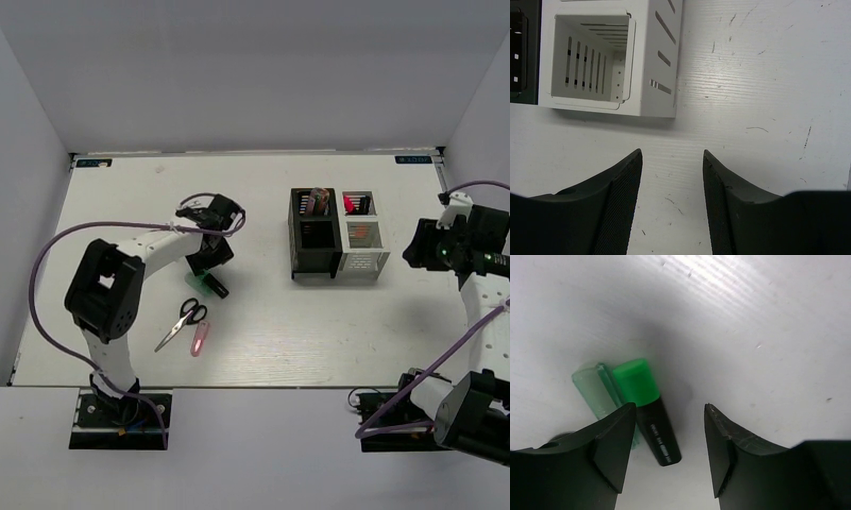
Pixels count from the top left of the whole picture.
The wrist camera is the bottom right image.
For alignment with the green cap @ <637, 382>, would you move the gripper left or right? left
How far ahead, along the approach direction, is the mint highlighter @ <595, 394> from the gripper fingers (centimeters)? 1.4
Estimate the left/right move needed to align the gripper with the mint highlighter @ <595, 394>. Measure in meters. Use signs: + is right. -0.057
